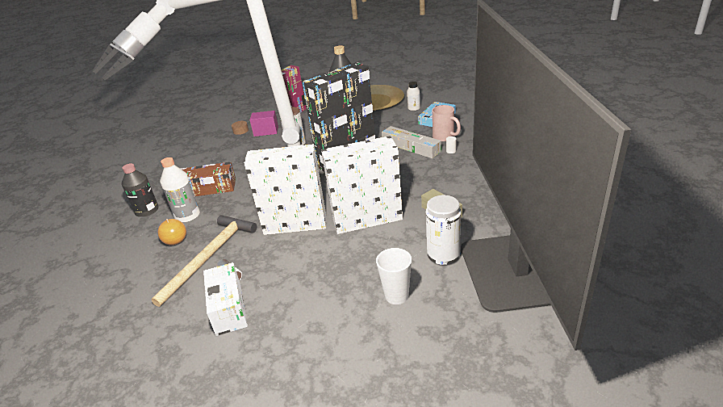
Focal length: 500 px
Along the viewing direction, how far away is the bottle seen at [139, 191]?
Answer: approximately 136.6 cm
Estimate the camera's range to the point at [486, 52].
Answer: approximately 103.2 cm
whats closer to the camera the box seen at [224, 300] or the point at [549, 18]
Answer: the box seen at [224, 300]
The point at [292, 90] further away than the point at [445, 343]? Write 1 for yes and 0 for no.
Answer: 1
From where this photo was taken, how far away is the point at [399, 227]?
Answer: approximately 125.5 cm
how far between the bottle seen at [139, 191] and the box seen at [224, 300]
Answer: approximately 53.8 cm
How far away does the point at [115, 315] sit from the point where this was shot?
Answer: approximately 110.2 cm
